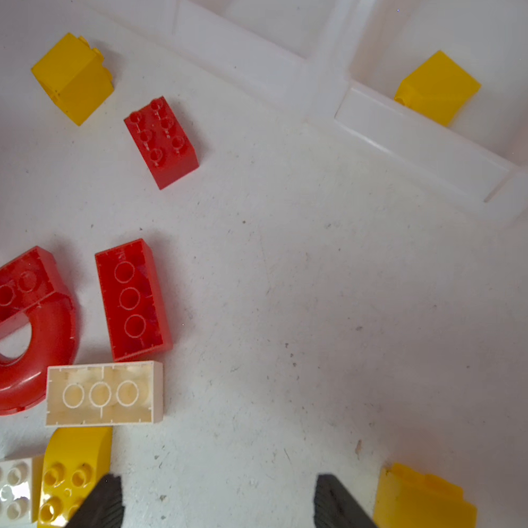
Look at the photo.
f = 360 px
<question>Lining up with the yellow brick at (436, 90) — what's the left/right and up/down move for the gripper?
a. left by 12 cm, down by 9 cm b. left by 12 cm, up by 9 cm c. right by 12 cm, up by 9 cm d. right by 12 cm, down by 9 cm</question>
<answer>c. right by 12 cm, up by 9 cm</answer>
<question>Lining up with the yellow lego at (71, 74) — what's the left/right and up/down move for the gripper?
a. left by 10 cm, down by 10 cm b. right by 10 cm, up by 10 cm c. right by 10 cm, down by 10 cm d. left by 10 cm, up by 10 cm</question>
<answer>d. left by 10 cm, up by 10 cm</answer>
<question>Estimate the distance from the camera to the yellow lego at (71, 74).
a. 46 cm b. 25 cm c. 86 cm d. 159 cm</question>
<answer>b. 25 cm</answer>
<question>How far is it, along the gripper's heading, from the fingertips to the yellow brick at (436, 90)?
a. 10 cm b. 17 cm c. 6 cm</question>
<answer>b. 17 cm</answer>
